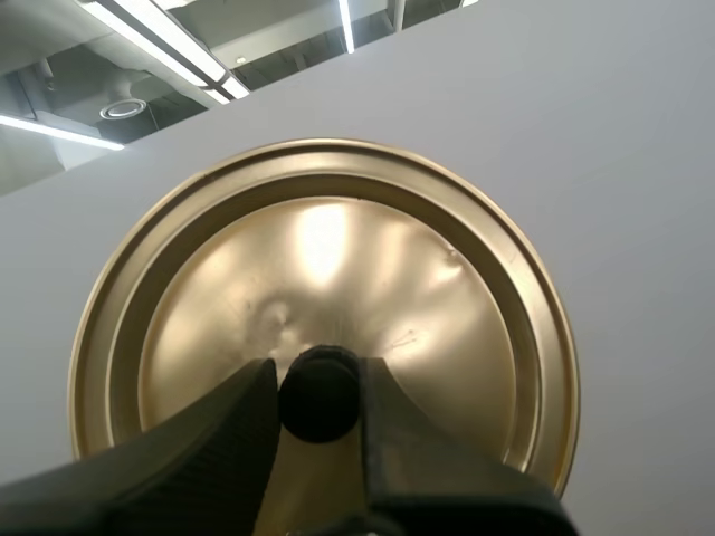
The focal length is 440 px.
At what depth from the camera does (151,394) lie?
15.4 centimetres

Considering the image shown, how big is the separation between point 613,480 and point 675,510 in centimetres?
6.0

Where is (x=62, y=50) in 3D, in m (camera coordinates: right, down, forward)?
(-1.599, -1.142, 2.268)

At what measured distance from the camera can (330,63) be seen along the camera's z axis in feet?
1.215

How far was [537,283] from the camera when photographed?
0.481 feet

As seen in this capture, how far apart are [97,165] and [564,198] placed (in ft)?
1.367

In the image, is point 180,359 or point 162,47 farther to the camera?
point 162,47

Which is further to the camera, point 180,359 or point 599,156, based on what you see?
point 599,156

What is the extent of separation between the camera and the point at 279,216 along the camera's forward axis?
161 mm

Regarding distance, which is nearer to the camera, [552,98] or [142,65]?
[552,98]

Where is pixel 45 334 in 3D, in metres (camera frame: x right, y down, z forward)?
(-0.305, 0.064, 0.409)

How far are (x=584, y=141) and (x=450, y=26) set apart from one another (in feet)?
0.478

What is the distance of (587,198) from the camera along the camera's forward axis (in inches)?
14.12

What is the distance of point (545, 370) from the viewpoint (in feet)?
0.469

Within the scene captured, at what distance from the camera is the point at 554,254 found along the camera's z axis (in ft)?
1.195

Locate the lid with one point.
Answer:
(437, 303)

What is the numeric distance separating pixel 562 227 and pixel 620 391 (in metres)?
0.150

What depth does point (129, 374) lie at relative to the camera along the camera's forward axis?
0.152m
